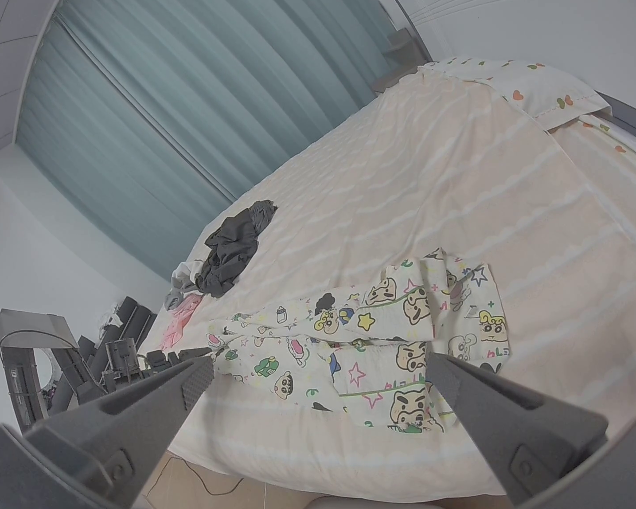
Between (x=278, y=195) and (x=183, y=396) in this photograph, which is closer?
(x=183, y=396)

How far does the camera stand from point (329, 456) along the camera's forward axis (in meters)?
0.247

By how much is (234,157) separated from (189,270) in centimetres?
114.8

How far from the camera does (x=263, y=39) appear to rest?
42.19 inches

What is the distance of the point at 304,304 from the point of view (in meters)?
0.433

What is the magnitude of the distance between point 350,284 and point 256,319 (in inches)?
8.83

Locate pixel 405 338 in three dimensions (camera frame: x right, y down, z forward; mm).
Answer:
(100, 96, 246)

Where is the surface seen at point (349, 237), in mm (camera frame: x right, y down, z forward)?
(69, -36, 496)

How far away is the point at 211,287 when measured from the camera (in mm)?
719

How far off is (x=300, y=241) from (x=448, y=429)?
521 mm

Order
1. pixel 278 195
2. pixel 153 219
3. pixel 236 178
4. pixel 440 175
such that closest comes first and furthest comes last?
pixel 440 175 → pixel 278 195 → pixel 236 178 → pixel 153 219

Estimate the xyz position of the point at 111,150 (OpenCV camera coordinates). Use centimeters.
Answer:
(-180.4, -89.0, 144.9)

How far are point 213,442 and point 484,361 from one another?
502 millimetres

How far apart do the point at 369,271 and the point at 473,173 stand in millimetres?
255

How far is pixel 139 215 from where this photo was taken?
75.60 inches

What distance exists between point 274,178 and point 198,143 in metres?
0.795

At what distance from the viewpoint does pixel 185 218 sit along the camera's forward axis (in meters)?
1.985

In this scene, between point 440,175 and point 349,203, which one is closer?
point 440,175

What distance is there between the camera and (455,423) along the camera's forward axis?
190 mm

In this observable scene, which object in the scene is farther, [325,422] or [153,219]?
[153,219]

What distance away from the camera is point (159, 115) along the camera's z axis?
4.389 feet

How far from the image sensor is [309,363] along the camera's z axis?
0.342 metres

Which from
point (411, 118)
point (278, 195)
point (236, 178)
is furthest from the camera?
point (236, 178)
